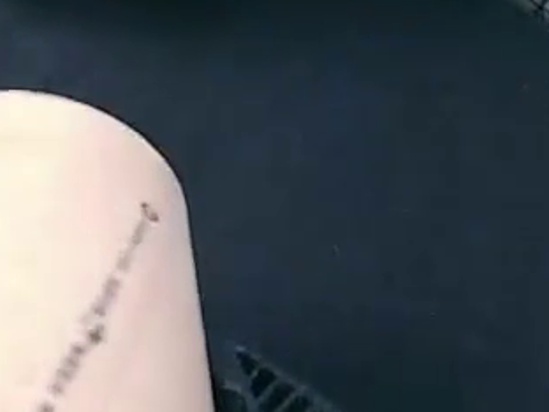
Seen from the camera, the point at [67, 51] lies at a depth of 0.339 metres.
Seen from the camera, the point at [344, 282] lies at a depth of 0.342 metres.
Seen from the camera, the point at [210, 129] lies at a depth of 0.347 metres.
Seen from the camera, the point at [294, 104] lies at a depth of 0.360 metres.
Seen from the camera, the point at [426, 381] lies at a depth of 0.336 metres.
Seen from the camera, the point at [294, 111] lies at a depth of 0.359 metres.
